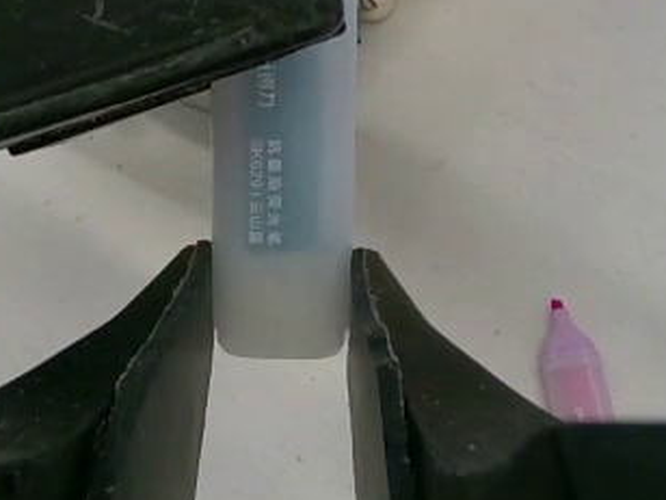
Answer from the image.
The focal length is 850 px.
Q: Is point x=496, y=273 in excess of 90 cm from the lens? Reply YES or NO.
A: NO
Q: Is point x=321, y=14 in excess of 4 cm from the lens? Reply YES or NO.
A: YES
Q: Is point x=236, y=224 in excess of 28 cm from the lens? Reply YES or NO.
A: NO
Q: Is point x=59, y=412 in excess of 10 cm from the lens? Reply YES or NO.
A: NO
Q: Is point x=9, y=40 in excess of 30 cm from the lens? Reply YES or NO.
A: NO
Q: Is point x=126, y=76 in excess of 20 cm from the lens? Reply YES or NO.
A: NO
